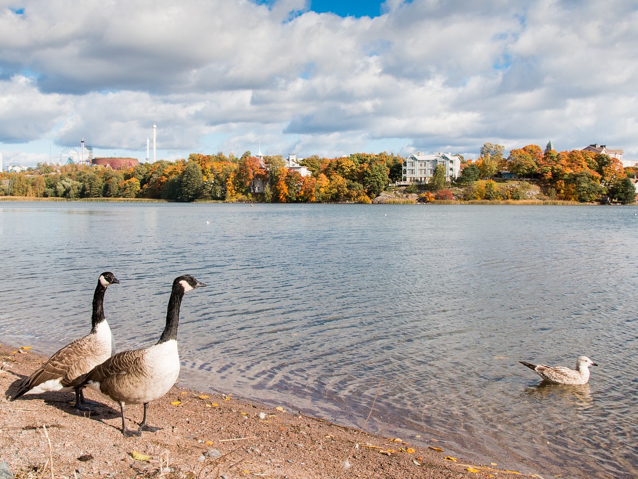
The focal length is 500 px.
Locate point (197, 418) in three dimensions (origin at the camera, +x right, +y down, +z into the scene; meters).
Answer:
(-1.83, 2.70, 7.44)

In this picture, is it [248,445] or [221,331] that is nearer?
[248,445]

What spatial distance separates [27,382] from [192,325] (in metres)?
7.13

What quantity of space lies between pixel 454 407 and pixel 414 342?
13.4ft

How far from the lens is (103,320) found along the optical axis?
7.59m

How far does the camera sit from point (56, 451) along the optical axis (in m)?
5.57

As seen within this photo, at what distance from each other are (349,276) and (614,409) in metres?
15.1

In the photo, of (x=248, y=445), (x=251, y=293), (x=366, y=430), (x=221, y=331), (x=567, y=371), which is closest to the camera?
(x=248, y=445)

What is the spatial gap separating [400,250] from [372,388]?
2560cm

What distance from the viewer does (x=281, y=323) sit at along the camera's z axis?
14517 mm

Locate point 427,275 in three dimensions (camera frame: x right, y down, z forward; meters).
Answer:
(5.27, 1.76, 24.14)

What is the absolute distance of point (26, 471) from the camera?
4.96m

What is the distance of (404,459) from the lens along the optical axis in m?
6.57

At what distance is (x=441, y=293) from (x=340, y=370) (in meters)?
10.1

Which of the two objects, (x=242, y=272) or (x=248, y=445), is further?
(x=242, y=272)

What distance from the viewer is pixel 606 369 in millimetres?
11166

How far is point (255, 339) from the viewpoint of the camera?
1276cm

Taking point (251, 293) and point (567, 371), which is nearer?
point (567, 371)

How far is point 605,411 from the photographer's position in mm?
8964

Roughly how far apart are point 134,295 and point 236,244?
1887cm

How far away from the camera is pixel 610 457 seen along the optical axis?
7.27 meters

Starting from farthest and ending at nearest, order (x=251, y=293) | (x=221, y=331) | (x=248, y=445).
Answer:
(x=251, y=293) → (x=221, y=331) → (x=248, y=445)

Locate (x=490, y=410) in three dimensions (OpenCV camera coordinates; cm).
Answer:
(304, 303, 881)
